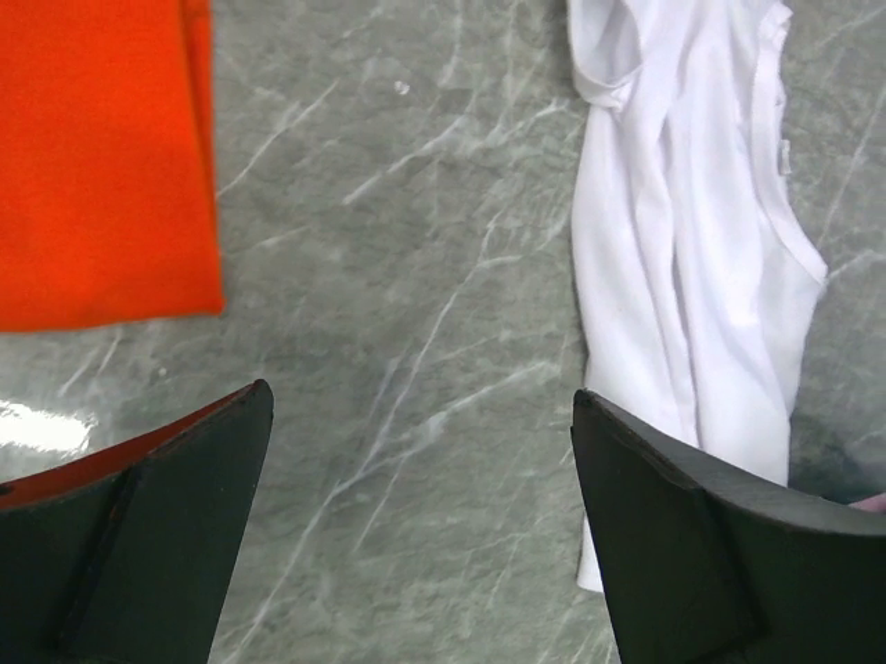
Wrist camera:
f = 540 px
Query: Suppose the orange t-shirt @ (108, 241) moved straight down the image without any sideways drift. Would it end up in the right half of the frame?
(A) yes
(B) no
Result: B
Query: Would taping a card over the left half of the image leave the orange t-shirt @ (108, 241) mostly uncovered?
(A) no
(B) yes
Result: A
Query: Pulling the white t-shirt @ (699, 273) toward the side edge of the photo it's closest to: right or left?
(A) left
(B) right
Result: B
